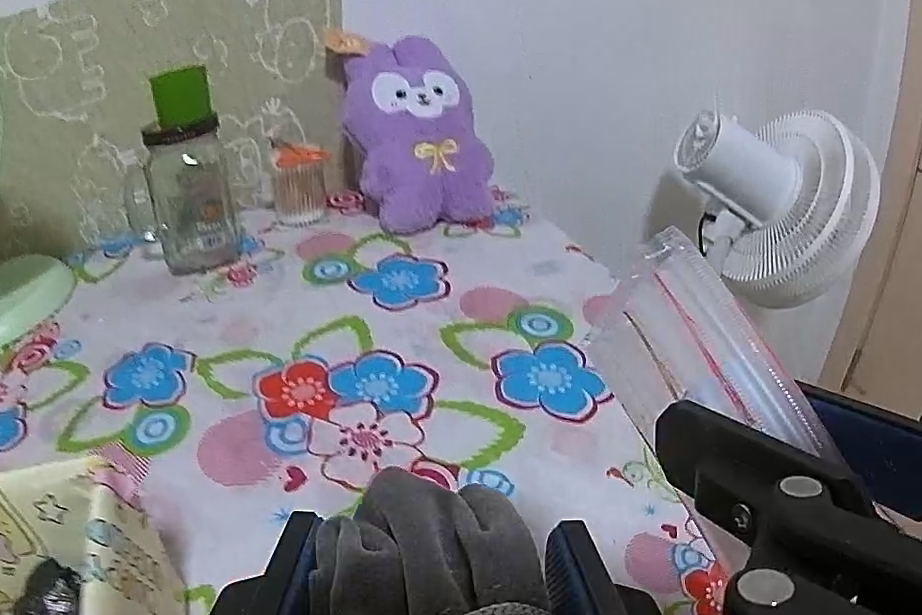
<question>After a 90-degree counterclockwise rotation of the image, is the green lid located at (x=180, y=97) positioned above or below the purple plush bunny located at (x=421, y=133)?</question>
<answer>below</answer>
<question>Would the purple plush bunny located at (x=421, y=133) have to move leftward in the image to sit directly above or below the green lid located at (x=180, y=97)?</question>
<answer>yes</answer>
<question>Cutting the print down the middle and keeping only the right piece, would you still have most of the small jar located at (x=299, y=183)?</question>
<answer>no</answer>
